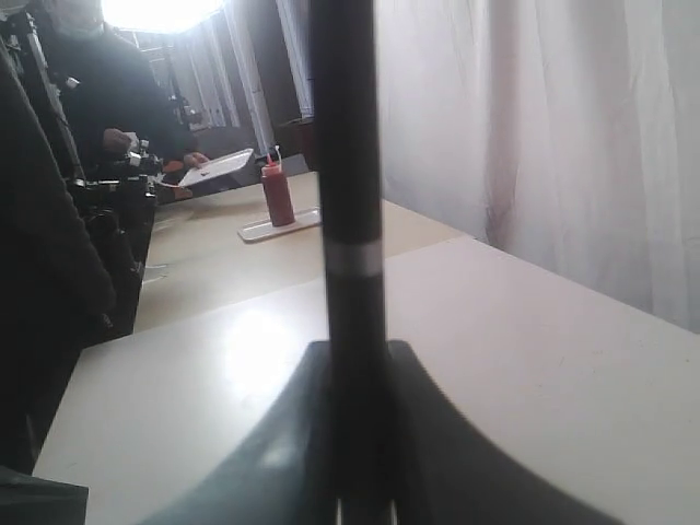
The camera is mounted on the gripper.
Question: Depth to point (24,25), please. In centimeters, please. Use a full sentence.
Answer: Relative to the camera, point (24,25) sits at a depth of 145.5 cm.

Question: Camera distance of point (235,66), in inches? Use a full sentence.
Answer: The camera sees point (235,66) at a depth of 161.5 in.

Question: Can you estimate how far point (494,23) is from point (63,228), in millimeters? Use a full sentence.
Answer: The actual distance between point (63,228) and point (494,23) is close to 898 mm.

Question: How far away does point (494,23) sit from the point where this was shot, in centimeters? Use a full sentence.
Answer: Measured from the camera, point (494,23) is 107.2 cm away.

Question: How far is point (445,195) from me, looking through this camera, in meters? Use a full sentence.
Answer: From the viewpoint of this photo, point (445,195) is 1.513 m away.

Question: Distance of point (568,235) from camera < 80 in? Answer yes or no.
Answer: Yes.

